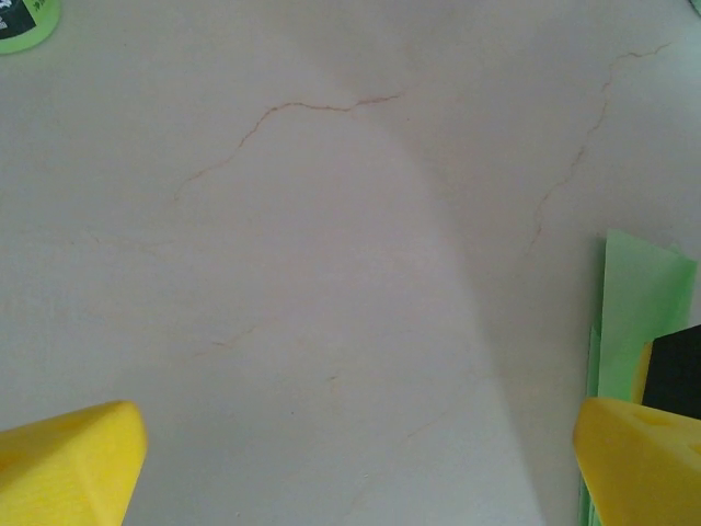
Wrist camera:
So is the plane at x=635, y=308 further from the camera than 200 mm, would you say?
yes
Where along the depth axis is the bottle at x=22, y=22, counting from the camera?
Measured from the camera, the bottle at x=22, y=22 is 163 mm away.
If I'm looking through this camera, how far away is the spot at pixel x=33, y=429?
The z-distance from the camera to the spot at pixel x=33, y=429 is 77 mm.
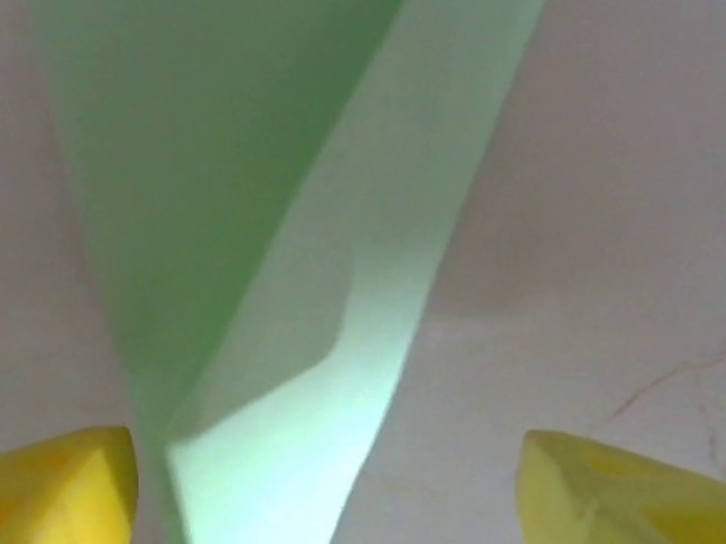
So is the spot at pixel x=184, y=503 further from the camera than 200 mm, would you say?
no
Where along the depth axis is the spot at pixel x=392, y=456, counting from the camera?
Measured from the camera, the spot at pixel x=392, y=456 is 129 mm away.
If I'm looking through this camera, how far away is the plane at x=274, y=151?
The z-distance from the camera to the plane at x=274, y=151 is 103 mm.
